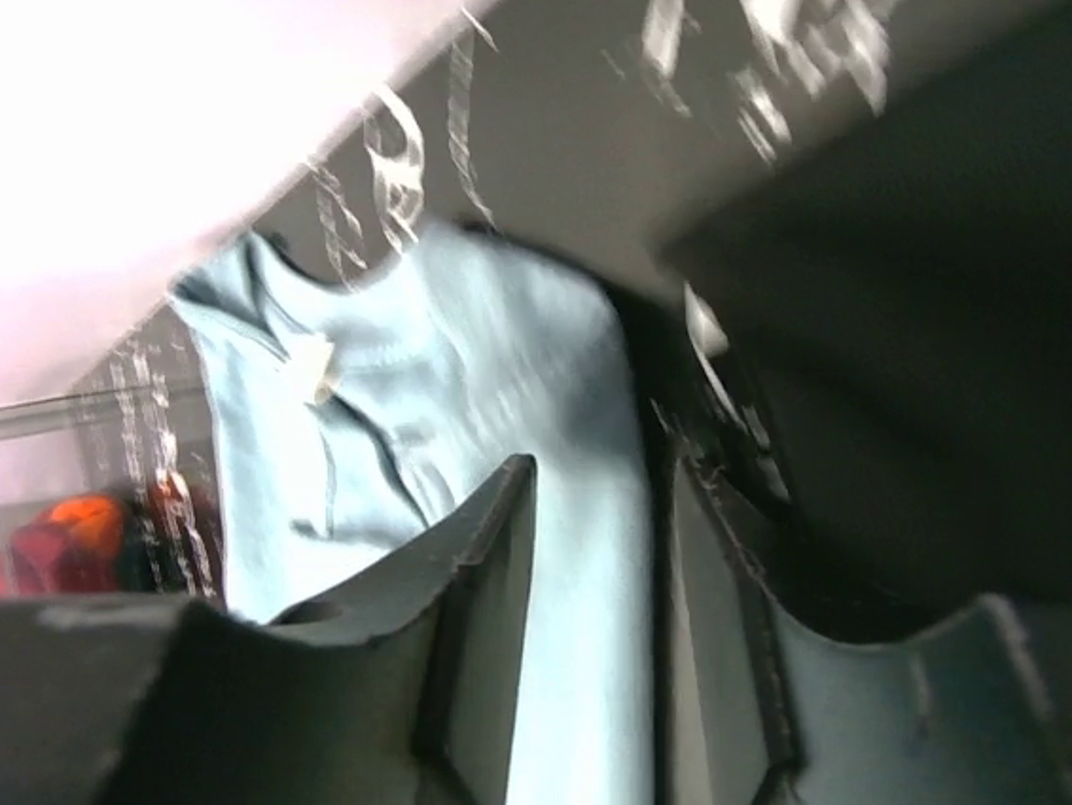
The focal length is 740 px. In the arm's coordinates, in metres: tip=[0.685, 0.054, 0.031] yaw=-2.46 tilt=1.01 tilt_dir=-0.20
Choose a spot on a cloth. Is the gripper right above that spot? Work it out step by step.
Cloth: at (368, 400)
Where the gripper would land: (639, 462)
Gap right in the picture ≈ -0.113 m
Gap up in the picture ≈ -0.001 m
Picture right, in the arm's axes = (cos(yaw), sin(yaw)) = (cos(-2.46), sin(-2.46)) = (-0.777, -0.630)
Picture up, in the arm's axes = (-sin(yaw), cos(yaw)) = (0.630, -0.777)
Move = gap right × picture right + gap up × picture up = -0.113 × (-0.777, -0.630) + (-0.001) × (0.630, -0.777) = (0.087, 0.072) m
Target = tip + move = (0.685, 0.054) + (0.087, 0.072) = (0.772, 0.126) m
Distance to move = √(0.087² + 0.072²) = 0.113 m
Lined up (within 0.02 m)? 0.113 ≥ 0.02, so no
